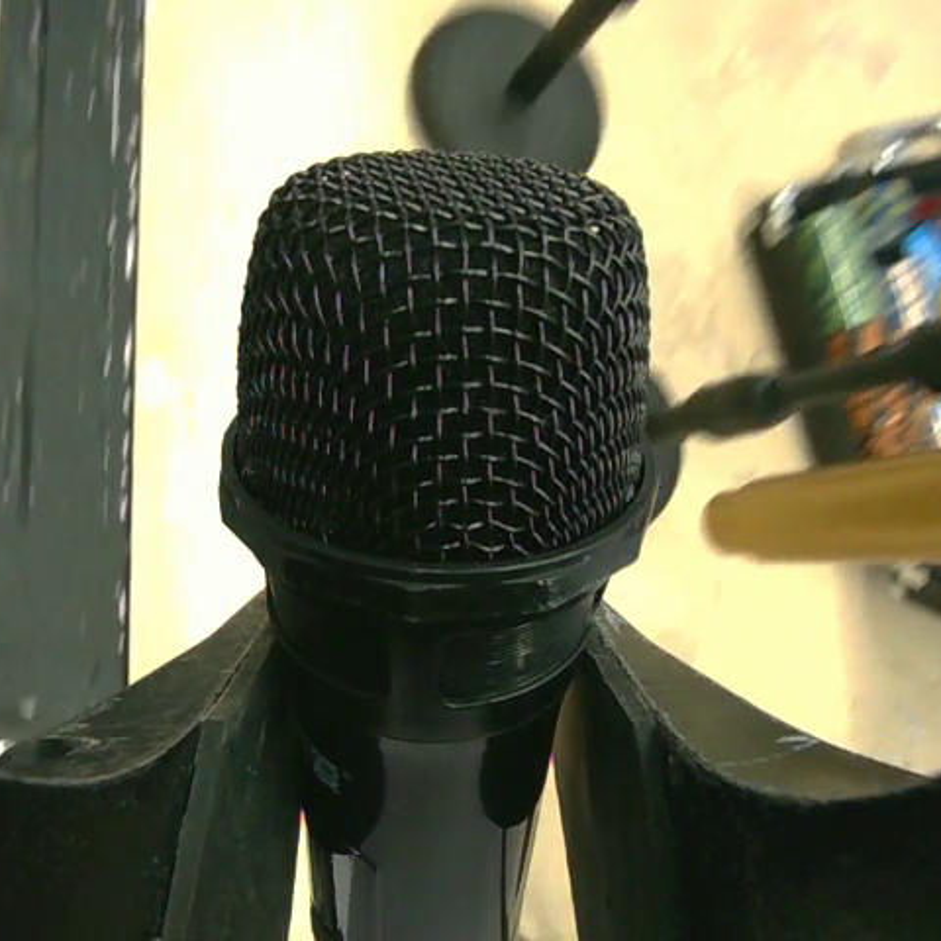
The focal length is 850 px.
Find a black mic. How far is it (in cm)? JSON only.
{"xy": [438, 465], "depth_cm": 7.9}
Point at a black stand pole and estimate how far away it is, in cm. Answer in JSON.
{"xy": [506, 99], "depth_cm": 44.5}
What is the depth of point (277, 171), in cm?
41.5
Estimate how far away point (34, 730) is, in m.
0.355
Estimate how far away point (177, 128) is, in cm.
40.0
